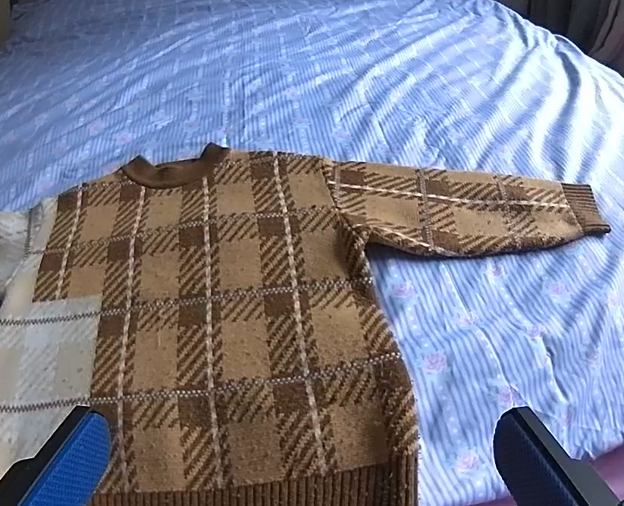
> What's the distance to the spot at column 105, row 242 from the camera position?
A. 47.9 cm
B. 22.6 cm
A
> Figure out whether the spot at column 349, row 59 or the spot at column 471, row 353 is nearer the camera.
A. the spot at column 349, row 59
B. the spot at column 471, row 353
B
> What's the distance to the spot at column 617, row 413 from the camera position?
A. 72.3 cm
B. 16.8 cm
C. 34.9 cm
C
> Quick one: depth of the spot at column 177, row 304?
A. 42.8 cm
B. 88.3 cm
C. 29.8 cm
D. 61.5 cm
A
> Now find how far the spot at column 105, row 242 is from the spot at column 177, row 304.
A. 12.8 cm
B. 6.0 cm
A
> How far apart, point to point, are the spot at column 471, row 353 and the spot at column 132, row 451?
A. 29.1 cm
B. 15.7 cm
A
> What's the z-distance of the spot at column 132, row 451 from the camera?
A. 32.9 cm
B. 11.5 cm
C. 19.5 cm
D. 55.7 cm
A
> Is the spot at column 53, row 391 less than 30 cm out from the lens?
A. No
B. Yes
A
